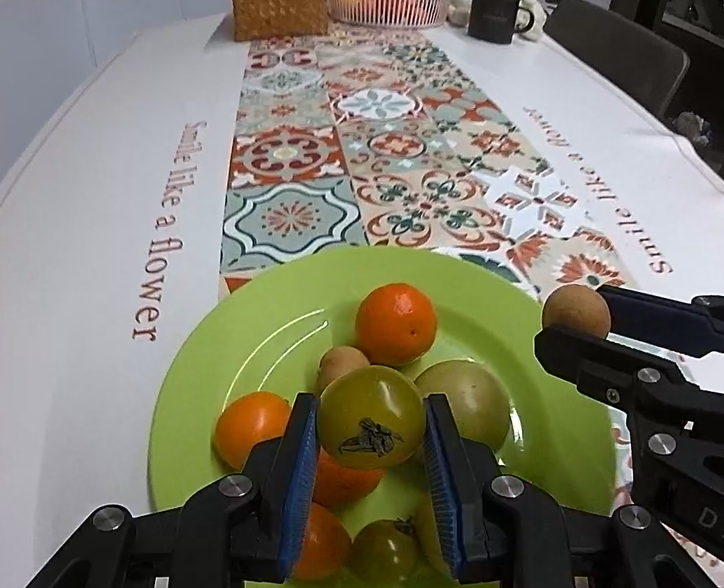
Range to the spot at (354, 306)?
(A) 23 centimeters (B) 108 centimeters (C) 65 centimeters (D) 39 centimeters
Answer:
(A)
the camera and the spot at (690, 149) less than 20 centimeters apart?
(A) No (B) Yes
Answer:
(A)
Please tell me whether the spot at (349, 585) or the spot at (539, 298) is farther from the camera.
(A) the spot at (349, 585) (B) the spot at (539, 298)
Answer:
(B)
